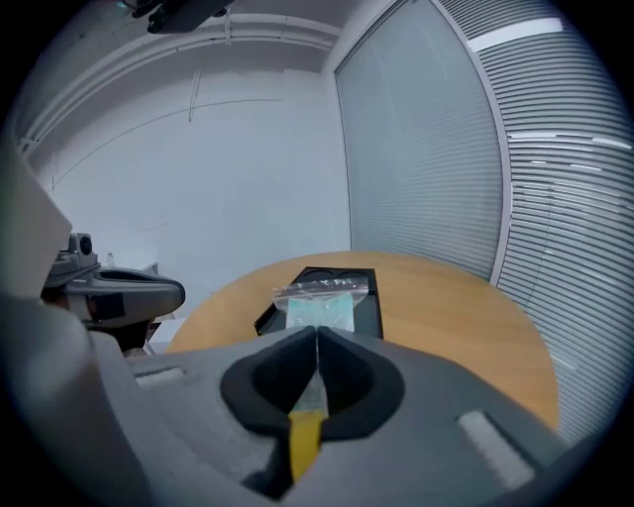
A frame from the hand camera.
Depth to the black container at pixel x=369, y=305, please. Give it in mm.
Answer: 274
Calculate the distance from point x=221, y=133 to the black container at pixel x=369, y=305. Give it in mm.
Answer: 1661
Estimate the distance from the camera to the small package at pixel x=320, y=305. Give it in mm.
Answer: 118
